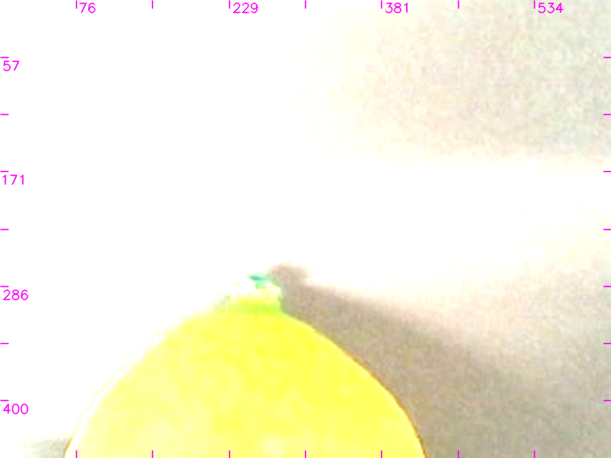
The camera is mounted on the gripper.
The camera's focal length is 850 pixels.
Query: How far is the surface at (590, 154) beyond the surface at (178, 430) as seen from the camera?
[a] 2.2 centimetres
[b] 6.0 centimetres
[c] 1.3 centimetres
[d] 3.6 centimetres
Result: d
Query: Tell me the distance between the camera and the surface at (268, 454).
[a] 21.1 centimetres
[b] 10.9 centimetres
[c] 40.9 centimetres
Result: b
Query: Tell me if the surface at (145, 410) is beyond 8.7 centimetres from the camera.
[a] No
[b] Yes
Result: b
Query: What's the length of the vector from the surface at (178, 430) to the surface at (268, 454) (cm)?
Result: 1.3 centimetres
